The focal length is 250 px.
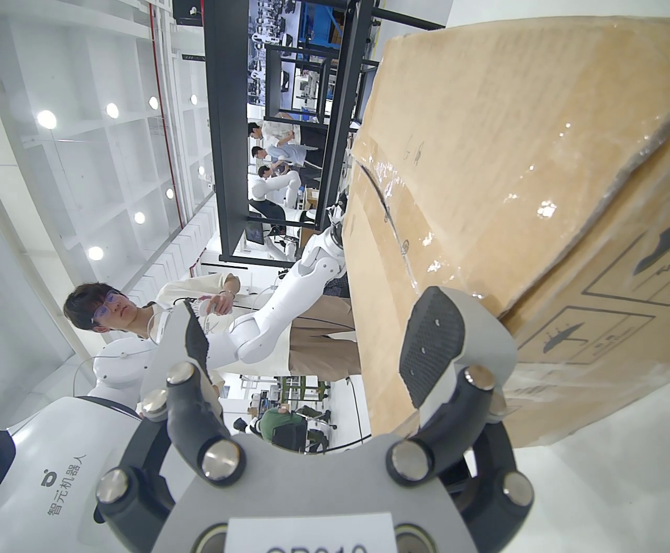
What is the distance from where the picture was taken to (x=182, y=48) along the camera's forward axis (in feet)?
12.464

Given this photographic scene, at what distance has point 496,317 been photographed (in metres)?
0.086

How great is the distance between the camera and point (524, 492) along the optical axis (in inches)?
2.31

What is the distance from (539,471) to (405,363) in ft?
0.762

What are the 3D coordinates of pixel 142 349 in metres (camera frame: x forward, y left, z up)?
(0.516, 0.380, -0.141)

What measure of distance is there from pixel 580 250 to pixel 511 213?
0.024 metres

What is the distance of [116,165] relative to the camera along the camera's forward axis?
3.921 m

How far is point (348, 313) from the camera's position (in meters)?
0.992

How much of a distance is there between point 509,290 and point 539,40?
0.286 ft

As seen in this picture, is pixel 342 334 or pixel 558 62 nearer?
pixel 558 62

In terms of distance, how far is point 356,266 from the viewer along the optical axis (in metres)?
0.281

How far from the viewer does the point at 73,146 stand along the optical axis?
3287 mm

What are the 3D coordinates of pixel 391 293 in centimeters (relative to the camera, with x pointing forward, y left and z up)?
(18.5, -4.6, -1.1)

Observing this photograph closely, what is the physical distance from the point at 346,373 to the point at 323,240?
2.097 feet

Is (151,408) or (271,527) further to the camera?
(151,408)

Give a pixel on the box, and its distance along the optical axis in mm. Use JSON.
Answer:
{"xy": [497, 184], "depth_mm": 92}

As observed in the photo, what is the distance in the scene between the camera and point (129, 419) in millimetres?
410

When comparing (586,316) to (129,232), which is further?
(129,232)
